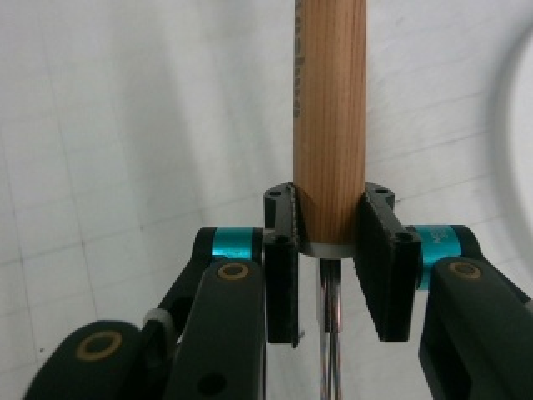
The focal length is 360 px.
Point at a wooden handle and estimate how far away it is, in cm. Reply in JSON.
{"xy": [330, 20], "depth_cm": 8.6}
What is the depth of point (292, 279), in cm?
7.5
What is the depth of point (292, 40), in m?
0.172
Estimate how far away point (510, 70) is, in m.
0.173
